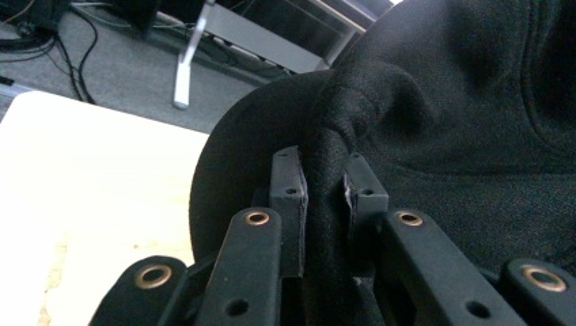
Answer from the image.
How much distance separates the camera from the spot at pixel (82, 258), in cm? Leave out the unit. 27.5
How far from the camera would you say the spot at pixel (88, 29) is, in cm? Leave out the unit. 138.7
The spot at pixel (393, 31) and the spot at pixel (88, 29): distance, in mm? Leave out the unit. 1708
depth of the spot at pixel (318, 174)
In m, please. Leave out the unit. 0.089
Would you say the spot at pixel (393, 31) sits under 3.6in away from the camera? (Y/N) N
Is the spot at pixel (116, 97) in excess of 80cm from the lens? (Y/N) Y
